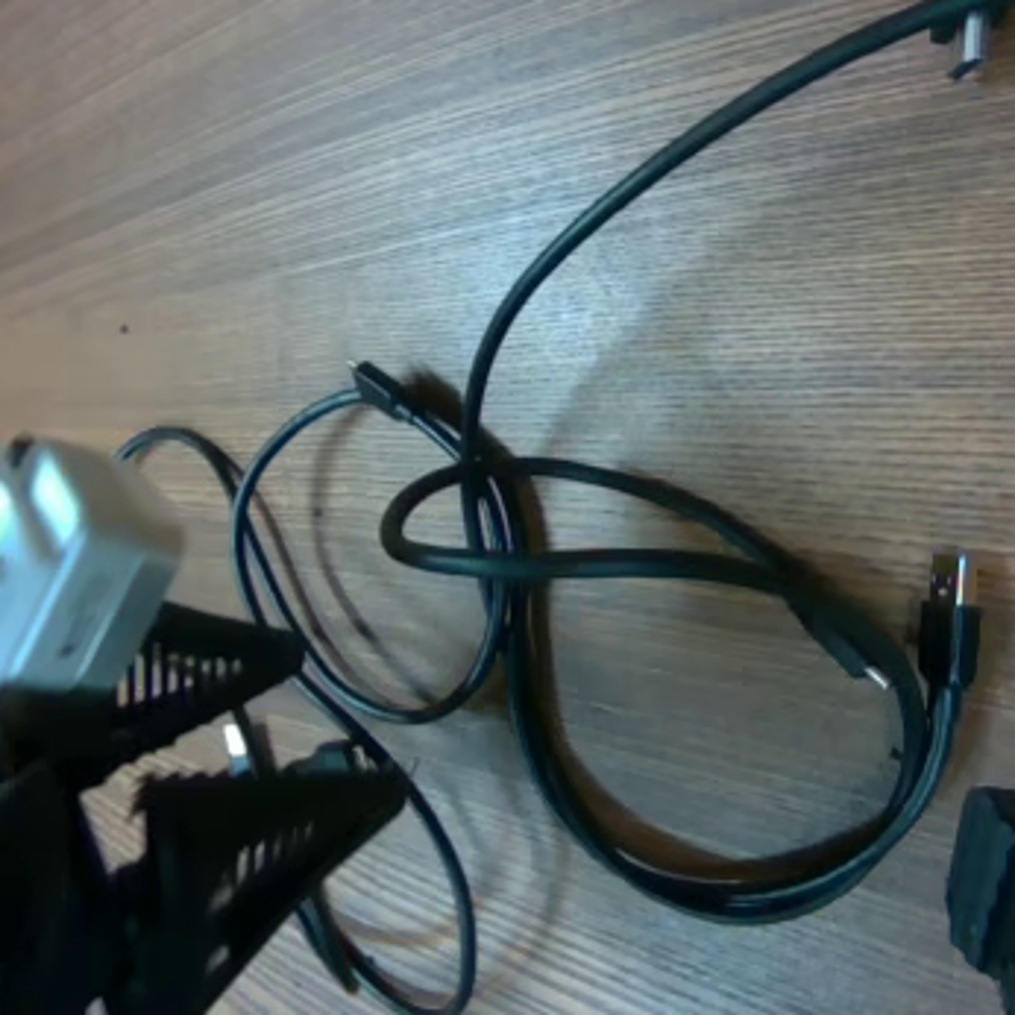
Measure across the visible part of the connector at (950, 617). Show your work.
True size: about 3.1 cm
Endpoints: (950, 555), (950, 684)
Size in the image = 684 - 555 = 129 px
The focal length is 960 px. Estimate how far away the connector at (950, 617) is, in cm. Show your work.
Distance from the camera = focal length * true size / size in the image = 960 * 3.1 / 129 = 23.1 cm
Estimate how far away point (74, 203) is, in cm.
47.9
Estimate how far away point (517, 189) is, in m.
0.307
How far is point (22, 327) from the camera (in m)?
0.520
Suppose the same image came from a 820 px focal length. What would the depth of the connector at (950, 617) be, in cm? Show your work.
Distance from the camera = focal length * true size / size in the image = 820 * 3.1 / 129 = 19.7 cm
